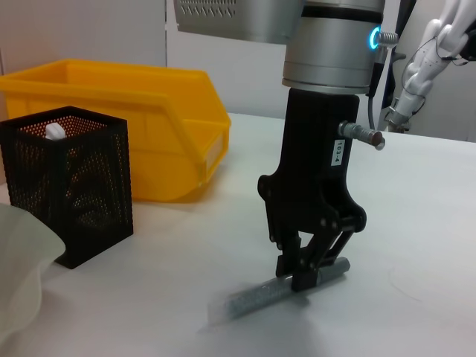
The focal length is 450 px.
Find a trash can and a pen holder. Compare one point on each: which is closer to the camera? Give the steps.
Trash can: pixel (149, 111), depth ≈ 43.4 cm
Pen holder: pixel (74, 193), depth ≈ 35.1 cm
Comparison: 35.1 < 43.4
Closer: pen holder
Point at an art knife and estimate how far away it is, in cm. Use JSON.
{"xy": [253, 296], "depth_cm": 33.7}
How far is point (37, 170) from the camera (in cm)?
34.6
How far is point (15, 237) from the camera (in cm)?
32.9
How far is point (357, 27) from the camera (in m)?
0.249
